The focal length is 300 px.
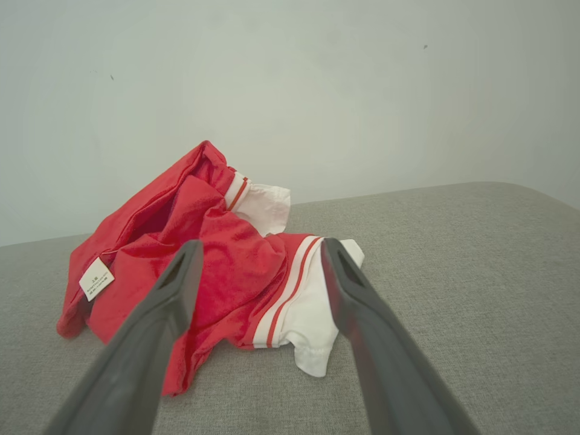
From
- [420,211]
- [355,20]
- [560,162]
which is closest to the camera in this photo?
[420,211]

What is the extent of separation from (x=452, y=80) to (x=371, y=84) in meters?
0.15

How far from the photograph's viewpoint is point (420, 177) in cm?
64.2

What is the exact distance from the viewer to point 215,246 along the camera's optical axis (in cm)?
25.7

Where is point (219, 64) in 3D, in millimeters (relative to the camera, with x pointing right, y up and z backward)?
(-131, 282, -559)

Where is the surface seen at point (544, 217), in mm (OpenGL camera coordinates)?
(305, -1, -361)

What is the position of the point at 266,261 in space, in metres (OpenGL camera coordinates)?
(-0.020, -0.037, -0.247)

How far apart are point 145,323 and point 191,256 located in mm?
31

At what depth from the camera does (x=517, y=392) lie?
0.18 metres

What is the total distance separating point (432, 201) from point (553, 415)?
0.31 metres

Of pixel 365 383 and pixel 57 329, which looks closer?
pixel 365 383

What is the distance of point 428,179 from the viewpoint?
2.112 feet

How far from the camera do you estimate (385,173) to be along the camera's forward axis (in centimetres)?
63.9

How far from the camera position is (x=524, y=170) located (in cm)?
63.3

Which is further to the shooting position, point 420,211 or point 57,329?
point 420,211

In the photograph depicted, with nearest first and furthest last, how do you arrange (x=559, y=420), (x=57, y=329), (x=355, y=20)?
(x=559, y=420) < (x=57, y=329) < (x=355, y=20)

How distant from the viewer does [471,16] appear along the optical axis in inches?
20.86

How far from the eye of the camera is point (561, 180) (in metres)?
0.64

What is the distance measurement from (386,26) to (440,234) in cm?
40.2

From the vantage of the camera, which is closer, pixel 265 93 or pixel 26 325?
pixel 26 325

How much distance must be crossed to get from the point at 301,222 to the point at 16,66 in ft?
2.14

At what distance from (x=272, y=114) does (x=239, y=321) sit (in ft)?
1.53

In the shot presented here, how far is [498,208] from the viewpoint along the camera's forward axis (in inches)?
15.38
